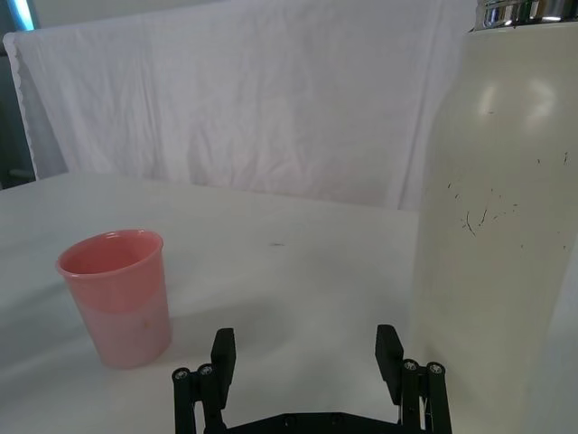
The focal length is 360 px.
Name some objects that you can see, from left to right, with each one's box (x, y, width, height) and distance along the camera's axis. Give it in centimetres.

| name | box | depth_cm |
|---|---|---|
| white cloth | [5, 0, 469, 208] | 56.8 |
| pink plastic cup | [57, 230, 114, 138] | 22.0 |
| white bottle | [412, 0, 166, 434] | 14.0 |

